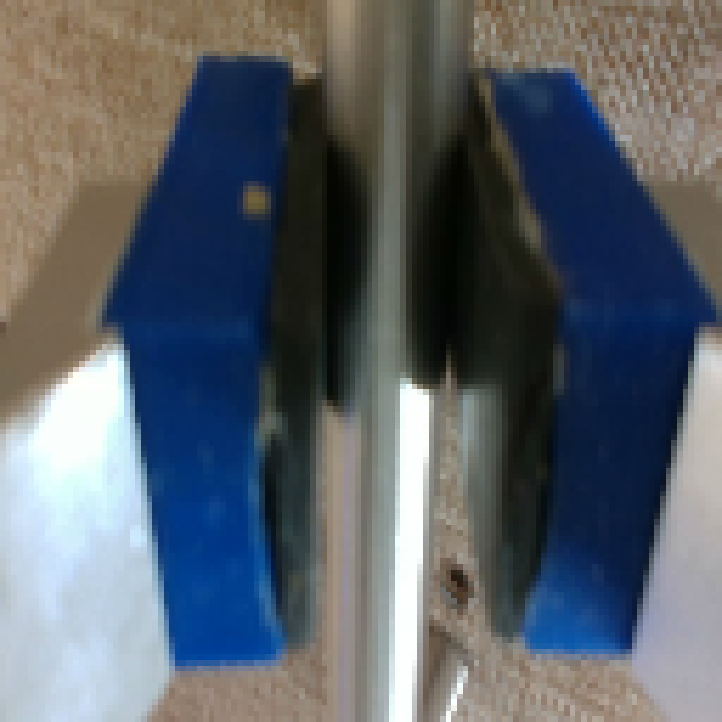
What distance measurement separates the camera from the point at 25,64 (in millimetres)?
135

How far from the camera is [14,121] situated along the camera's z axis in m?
0.141

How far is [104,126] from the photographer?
0.135 meters

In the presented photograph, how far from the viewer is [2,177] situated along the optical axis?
147 millimetres

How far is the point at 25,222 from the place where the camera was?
15.0 cm

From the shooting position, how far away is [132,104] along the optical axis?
0.430 ft
